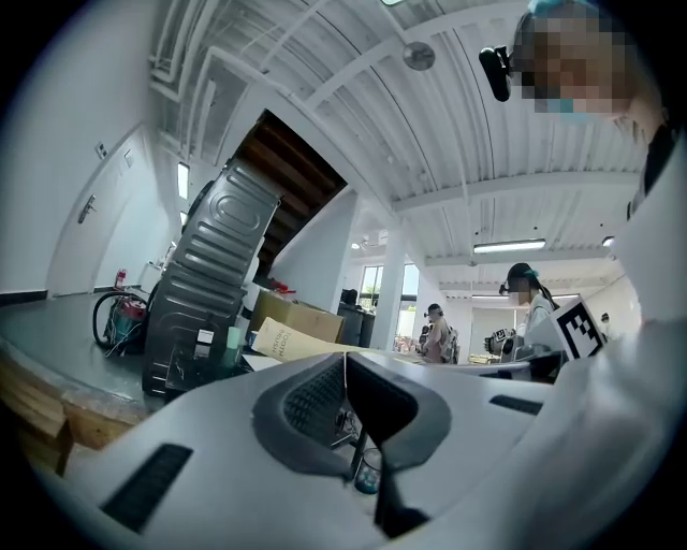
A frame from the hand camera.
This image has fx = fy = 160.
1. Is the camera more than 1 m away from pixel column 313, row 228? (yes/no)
Yes
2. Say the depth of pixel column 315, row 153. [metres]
1.64
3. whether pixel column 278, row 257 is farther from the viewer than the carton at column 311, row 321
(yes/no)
Yes
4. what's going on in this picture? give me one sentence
a fisheye view from a gripper shows a white workshop-like room with a staircase, a big dark grey ribbed panel, a cardboard box, and several people, some wearing caps.
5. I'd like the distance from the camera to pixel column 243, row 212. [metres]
0.96
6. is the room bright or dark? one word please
bright
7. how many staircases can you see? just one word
one
